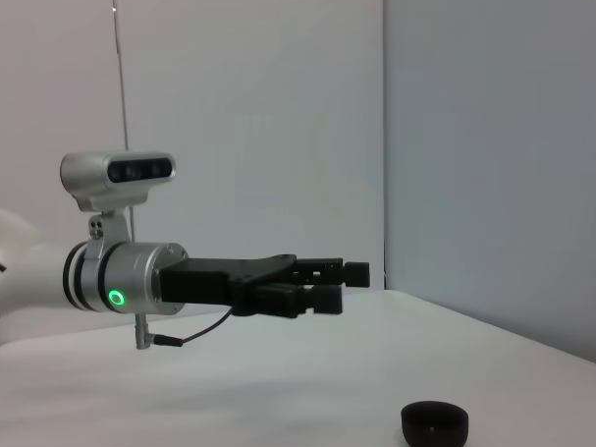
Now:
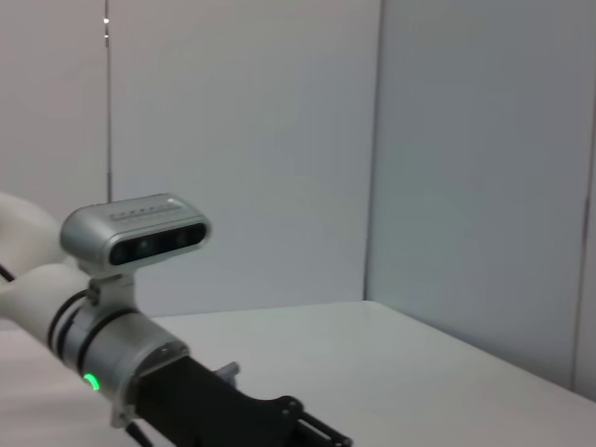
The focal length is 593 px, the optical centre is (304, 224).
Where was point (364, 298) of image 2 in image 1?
[385, 288]
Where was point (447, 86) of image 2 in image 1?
[457, 71]
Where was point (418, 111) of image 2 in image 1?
[429, 97]
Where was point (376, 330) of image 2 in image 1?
[398, 317]
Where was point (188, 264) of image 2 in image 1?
hidden
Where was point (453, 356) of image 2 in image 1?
[477, 338]
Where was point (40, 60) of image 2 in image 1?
[54, 66]
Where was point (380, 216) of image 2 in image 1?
[395, 204]
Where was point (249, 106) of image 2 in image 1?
[261, 101]
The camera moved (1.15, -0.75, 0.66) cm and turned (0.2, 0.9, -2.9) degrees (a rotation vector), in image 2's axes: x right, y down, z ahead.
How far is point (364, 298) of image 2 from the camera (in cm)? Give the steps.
Same point in image 1: (385, 288)
Lens distortion: small
Without the rotation = (385, 288) rotated by (-0.2, -0.9, 2.9) degrees = (372, 294)
Parallax in x = 372 - 364 = 8 px, too small to triangulate
Estimated depth ≈ 98.6 cm
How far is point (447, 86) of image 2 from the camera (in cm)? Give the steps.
Same point in image 1: (457, 71)
Lens distortion: small
Without the rotation = (457, 71) rotated by (-0.2, -0.9, 2.9) degrees = (454, 81)
Parallax in x = 454 - 447 = 7 px, too small to triangulate
Estimated depth ≈ 80.1 cm
